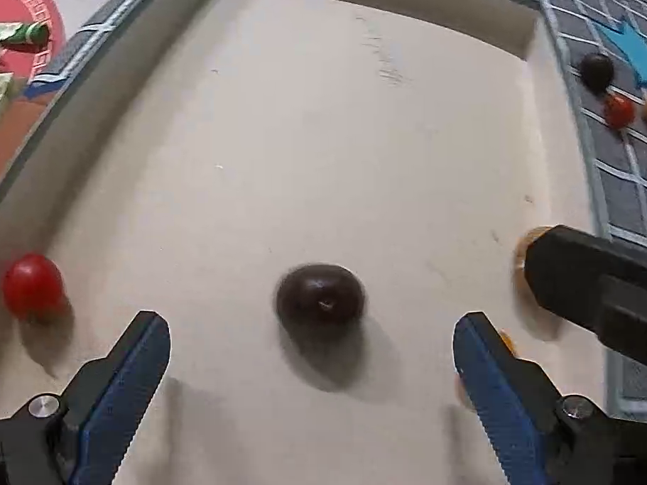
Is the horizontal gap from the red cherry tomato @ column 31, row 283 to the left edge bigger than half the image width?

no

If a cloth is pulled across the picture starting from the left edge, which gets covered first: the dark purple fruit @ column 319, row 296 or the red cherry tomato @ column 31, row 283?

the red cherry tomato

